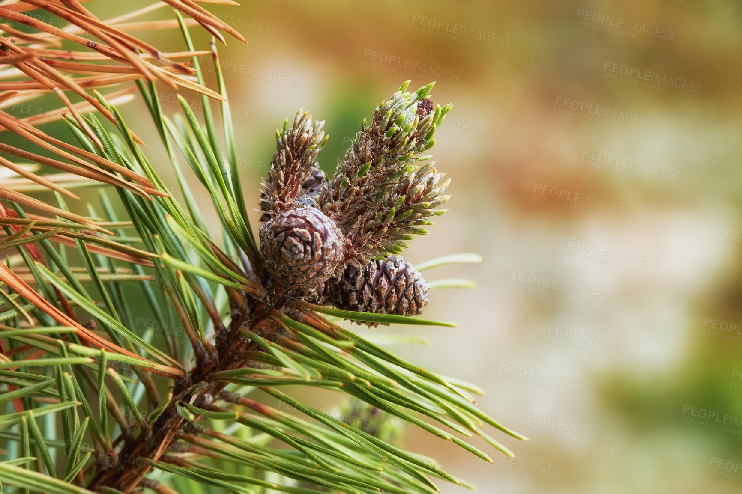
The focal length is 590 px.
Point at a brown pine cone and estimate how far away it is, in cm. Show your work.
Pixel: (381, 288)
Opposite edges: (329, 287), (427, 288)
Apparent span = √((427 − 329)² + (288 − 287)²) = 98 px
Real span ≈ 2.4 cm
Depth = focal length × real span ÷ apparent span = 590 × 2.4 ÷ 98 = 14.4 cm
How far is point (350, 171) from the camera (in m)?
0.136
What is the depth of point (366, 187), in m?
0.134
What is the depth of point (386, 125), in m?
0.129
